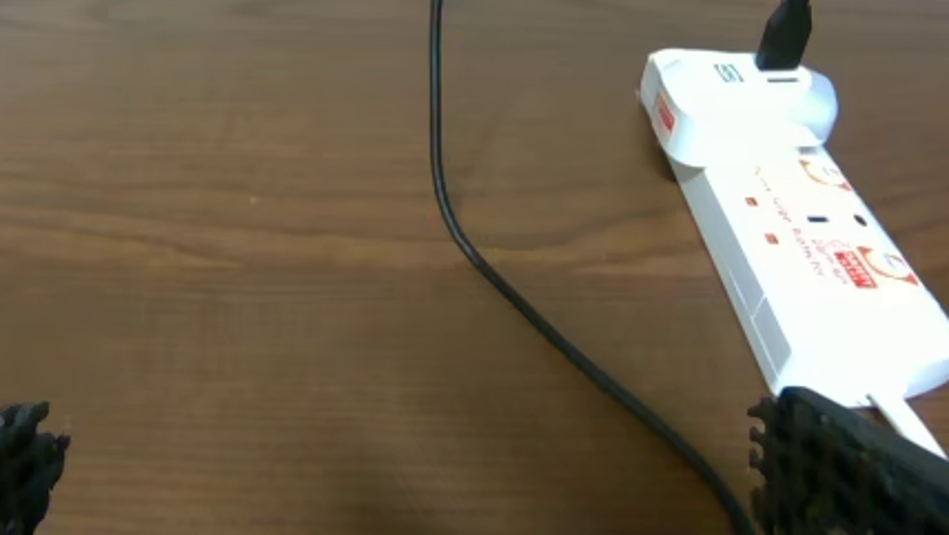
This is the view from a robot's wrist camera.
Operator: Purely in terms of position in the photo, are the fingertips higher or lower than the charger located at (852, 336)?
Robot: Lower
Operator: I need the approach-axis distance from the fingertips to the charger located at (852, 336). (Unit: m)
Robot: Around 0.124 meters
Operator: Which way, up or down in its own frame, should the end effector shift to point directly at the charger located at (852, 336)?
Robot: Down
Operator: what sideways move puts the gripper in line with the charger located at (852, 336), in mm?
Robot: 152 millimeters right
